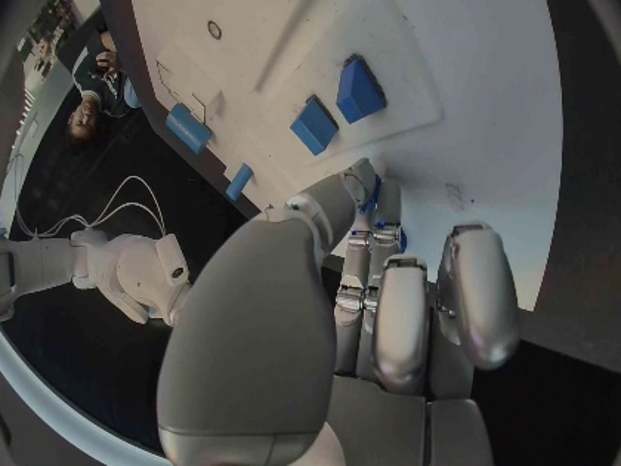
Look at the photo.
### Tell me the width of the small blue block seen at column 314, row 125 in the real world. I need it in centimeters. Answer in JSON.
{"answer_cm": 2.0}

